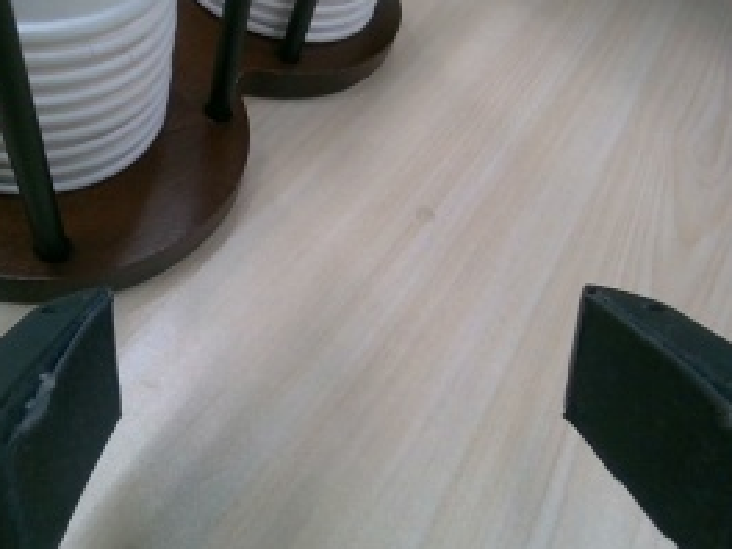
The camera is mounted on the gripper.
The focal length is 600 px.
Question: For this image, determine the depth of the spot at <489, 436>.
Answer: 0.158 meters

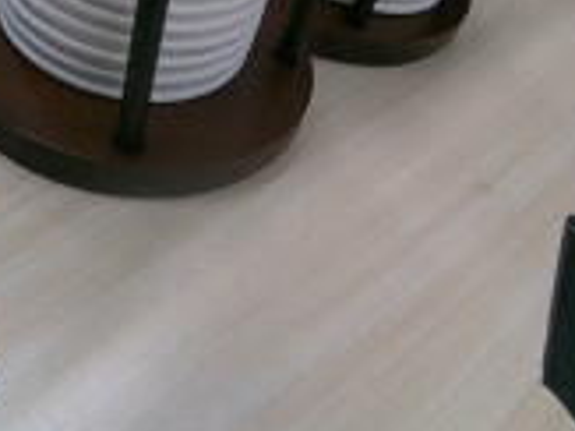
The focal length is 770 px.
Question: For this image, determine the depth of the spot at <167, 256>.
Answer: 0.180 meters

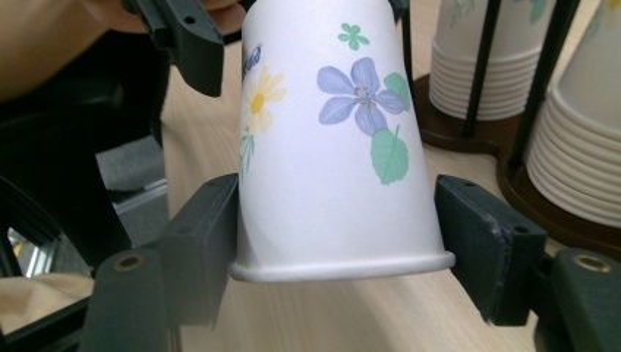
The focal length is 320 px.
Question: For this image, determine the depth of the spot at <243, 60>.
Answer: 0.093 meters

